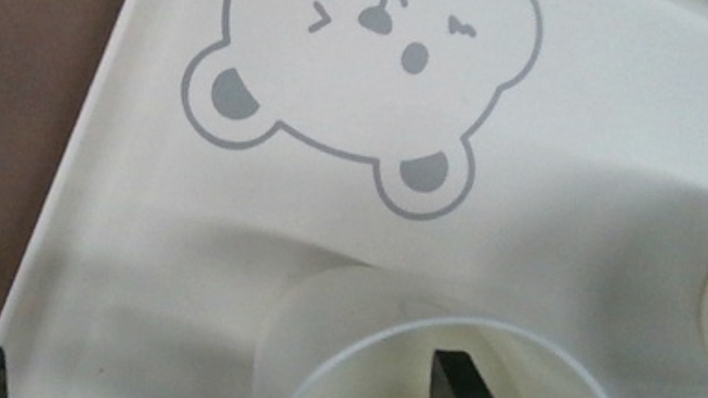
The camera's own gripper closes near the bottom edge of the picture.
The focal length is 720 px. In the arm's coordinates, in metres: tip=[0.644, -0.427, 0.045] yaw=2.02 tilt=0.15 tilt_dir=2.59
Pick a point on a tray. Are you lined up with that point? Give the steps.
Tray: at (383, 58)
Spot straight below the gripper: (208, 326)
Gap right in the image ≈ 0.053 m
Gap up in the image ≈ 0.079 m
Image right, in the arm's axes = (cos(yaw), sin(yaw)) = (cos(2.02), sin(2.02)) = (-0.434, 0.901)
Image up, in the arm's axes = (-sin(yaw), cos(yaw)) = (-0.901, -0.434)
Move = gap right × image right + gap up × image up = 0.053 × (-0.434, 0.901) + 0.079 × (-0.901, -0.434) = (-0.094, 0.013) m
New position = tip + move = (0.644, -0.427) + (-0.094, 0.013) = (0.550, -0.414) m
Length of the move = √((-0.094)² + 0.013²) = 0.095 m
Lined up (within 0.02 m)? 0.095 ≥ 0.02, so no
